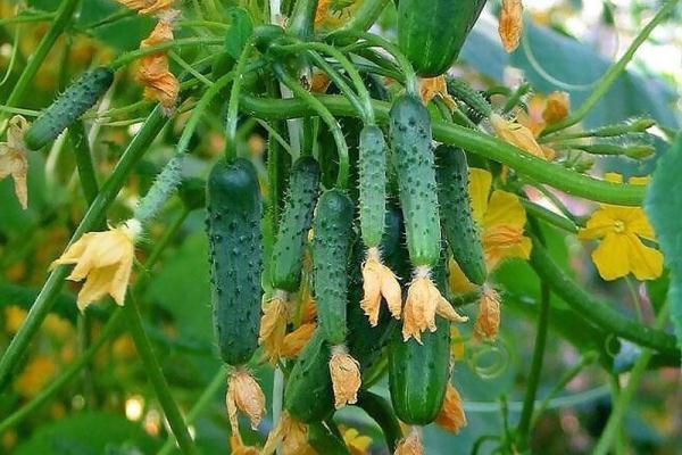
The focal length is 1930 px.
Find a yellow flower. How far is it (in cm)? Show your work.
Pixel: (623, 240)
Edge pixels: (606, 175), (638, 279)
Size in the image = √((638 - 606)² + (279 - 175)²) = 109 px
Physical size ≈ 5.7 cm
Depth = focal length · physical size / size in the image = 1930 · 5.7 / 109 = 100.9 cm
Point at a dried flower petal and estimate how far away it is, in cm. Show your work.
Pixel: (102, 262)
Edge pixels: (76, 303), (134, 220)
Size in the image = √((134 - 76)² + (303 - 220)²) = 101 px
Physical size ≈ 4.2 cm
Depth = focal length · physical size / size in the image = 1930 · 4.2 / 101 = 80.3 cm
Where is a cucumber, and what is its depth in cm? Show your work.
Pixel: (234, 258)
Edge pixels: (234, 160), (236, 363)
Size in the image = √((236 - 234)² + (363 - 160)²) = 203 px
Physical size ≈ 8.7 cm
Depth = focal length · physical size / size in the image = 1930 · 8.7 / 203 = 82.7 cm
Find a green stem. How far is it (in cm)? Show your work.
Pixel: (467, 143)
Edge pixels: (246, 96), (641, 195)
Size in the image = √((641 - 246)² + (195 - 96)²) = 407 px
Physical size ≈ 17.3 cm
Depth = focal length · physical size / size in the image = 1930 · 17.3 / 407 = 82.0 cm
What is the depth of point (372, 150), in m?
0.80
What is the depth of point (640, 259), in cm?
103.4
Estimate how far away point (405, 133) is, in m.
0.80
